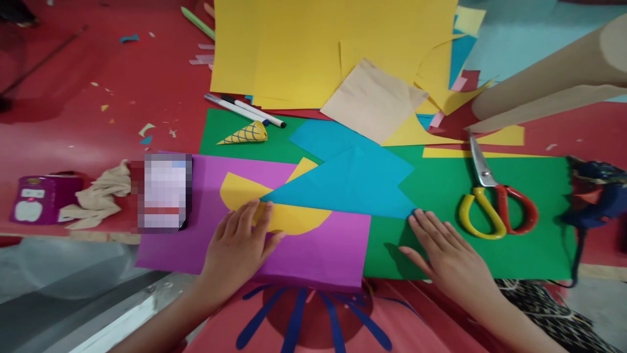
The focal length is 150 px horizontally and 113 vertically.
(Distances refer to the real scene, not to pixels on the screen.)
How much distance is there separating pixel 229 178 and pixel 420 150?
1.079 feet

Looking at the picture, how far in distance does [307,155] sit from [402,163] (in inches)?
6.33

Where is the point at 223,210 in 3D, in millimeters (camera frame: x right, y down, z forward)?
(-159, 75, 263)

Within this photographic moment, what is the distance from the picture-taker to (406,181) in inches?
10.05

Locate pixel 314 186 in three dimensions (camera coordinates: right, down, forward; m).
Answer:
(-0.003, 0.019, 0.257)

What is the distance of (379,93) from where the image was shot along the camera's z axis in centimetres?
23.8

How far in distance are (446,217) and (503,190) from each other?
10.5 cm

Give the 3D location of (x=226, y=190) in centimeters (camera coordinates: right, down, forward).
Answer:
(-15.4, 2.9, 26.3)

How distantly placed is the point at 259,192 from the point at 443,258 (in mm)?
290

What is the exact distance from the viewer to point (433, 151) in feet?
0.843

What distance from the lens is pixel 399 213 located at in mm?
255

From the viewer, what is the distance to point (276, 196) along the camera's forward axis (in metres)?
0.259

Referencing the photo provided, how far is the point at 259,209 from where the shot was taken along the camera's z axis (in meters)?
0.249

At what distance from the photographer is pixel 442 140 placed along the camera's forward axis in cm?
25.6

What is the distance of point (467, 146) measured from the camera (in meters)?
0.260

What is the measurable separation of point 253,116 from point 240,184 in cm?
15.4

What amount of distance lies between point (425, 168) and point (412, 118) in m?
0.110

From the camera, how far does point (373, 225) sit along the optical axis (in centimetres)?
25.5
